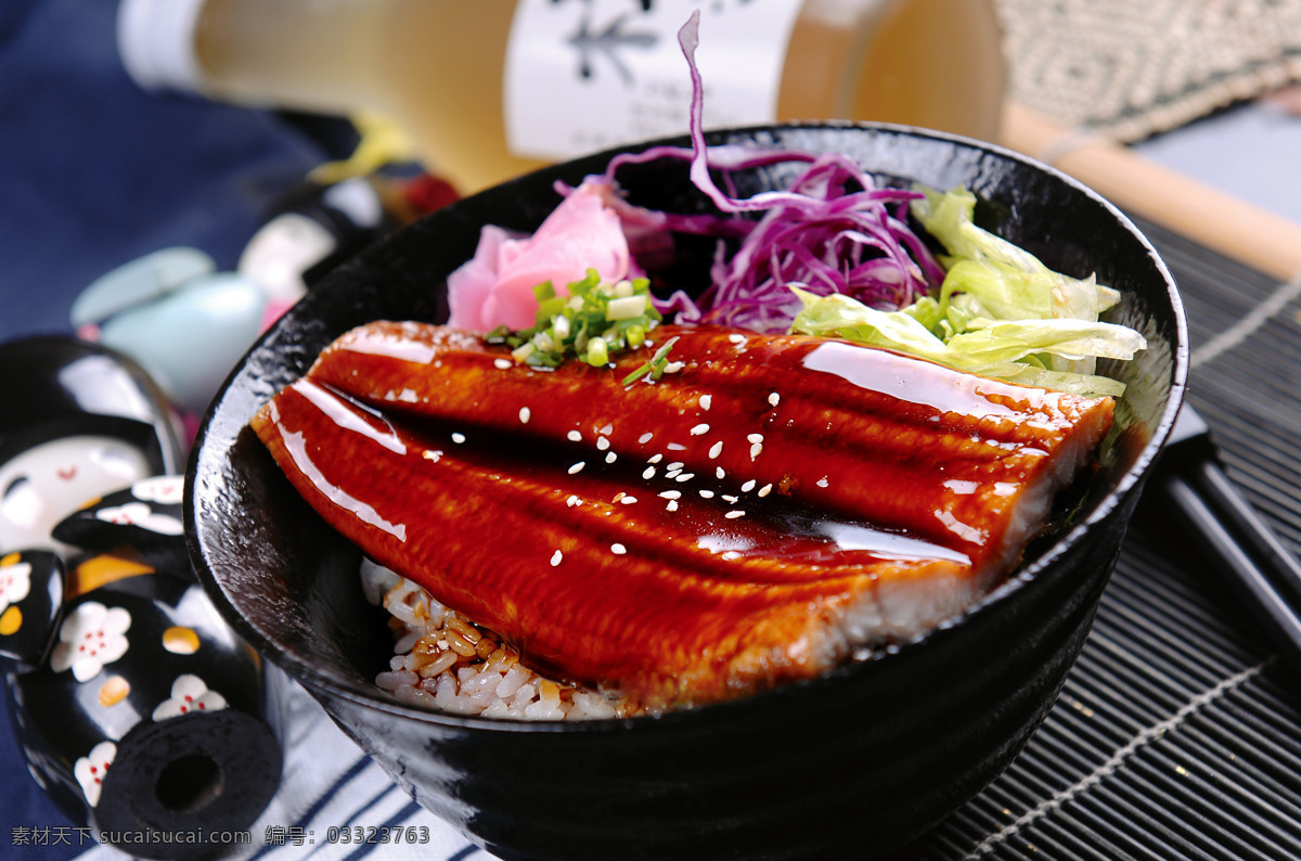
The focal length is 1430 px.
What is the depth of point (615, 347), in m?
0.255
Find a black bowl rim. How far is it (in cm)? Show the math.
Position in the image: (786, 690)
Edge pixels: (262, 651), (1184, 323)
Size in pixels = sqrt((1184 - 262)**2 + (651 - 323)**2) = 979 px
Real size ~ 13.5 cm
Distance = focal length * real size / size in pixels = 1430 * 13.5 / 979 = 19.7 cm
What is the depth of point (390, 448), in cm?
25.3
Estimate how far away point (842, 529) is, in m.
0.216
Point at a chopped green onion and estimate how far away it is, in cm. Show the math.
Position in the image: (584, 321)
Edge pixels: (490, 339), (653, 305)
Size in pixels = sqrt((653 - 490)**2 + (339 - 305)**2) = 167 px
Real size ~ 3.0 cm
Distance = focal length * real size / size in pixels = 1430 * 3.0 / 167 = 25.7 cm
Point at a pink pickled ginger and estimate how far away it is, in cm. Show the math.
Position in the image: (538, 261)
Edge pixels: (448, 319), (618, 216)
Size in pixels = sqrt((618 - 448)**2 + (319 - 216)**2) = 199 px
Real size ~ 4.0 cm
Distance = focal length * real size / size in pixels = 1430 * 4.0 / 199 = 28.7 cm
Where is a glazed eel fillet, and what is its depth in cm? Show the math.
Position in the image: (682, 491)
Edge pixels: (285, 472), (1046, 511)
Size in pixels = sqrt((1046 - 285)**2 + (511 - 472)**2) = 762 px
Real size ~ 12.0 cm
Distance = focal length * real size / size in pixels = 1430 * 12.0 / 762 = 22.5 cm
